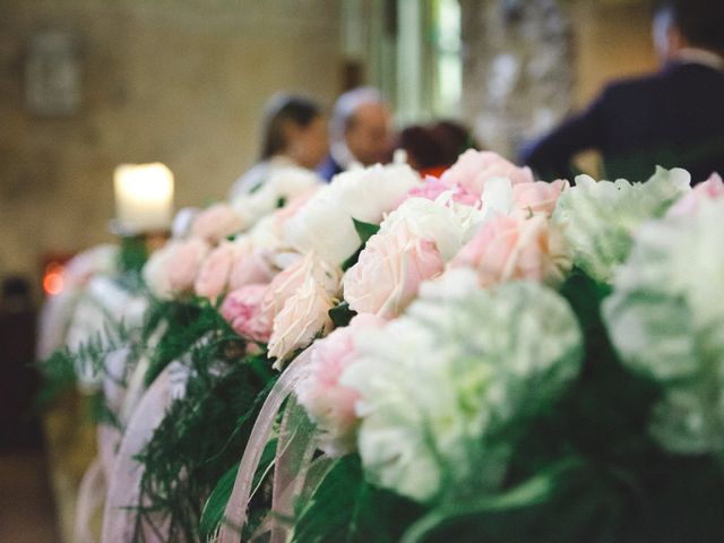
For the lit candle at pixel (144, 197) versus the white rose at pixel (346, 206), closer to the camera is the white rose.
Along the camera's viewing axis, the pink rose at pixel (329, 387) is 71.9 centimeters out.
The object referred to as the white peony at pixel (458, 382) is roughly 12.4 centimeters long.
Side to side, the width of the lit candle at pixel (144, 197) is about 8.1 centimeters.
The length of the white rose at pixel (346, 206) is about 9.5 centimeters.
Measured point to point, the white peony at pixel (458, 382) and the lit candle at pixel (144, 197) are 135.1 centimeters apart.
